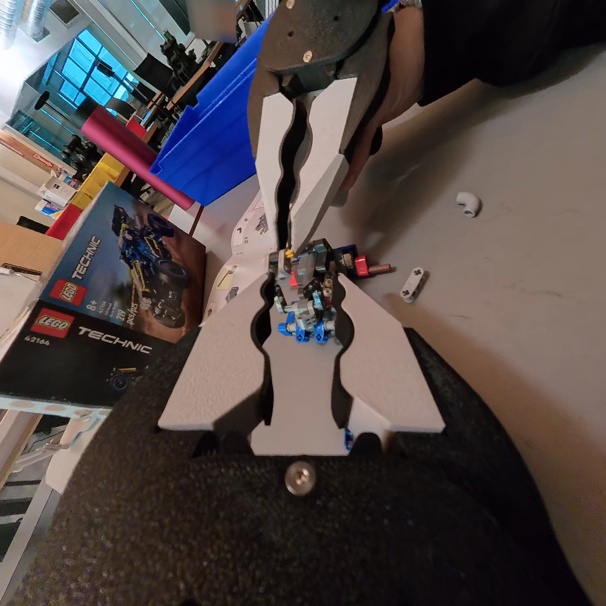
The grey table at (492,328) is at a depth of 13.8 centimeters.
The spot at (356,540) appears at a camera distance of 4.2 centimeters.
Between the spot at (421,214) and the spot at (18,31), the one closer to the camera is the spot at (421,214).
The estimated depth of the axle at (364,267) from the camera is 18.8 centimeters.
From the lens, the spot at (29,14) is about 417.7 centimeters away.
